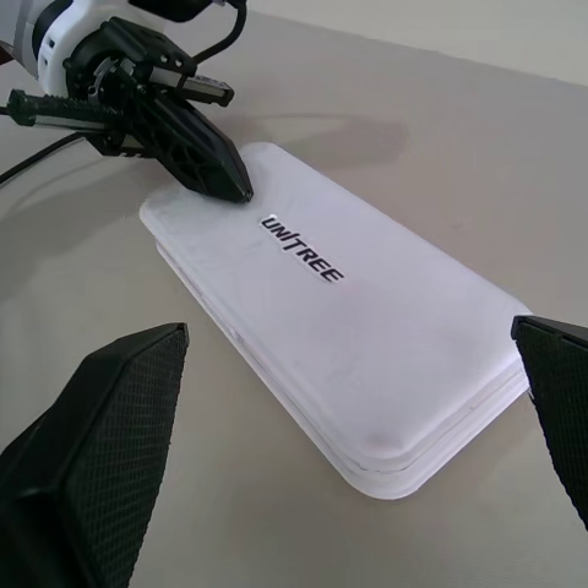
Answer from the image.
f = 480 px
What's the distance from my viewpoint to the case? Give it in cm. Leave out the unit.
18.1

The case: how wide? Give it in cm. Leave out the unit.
9.3

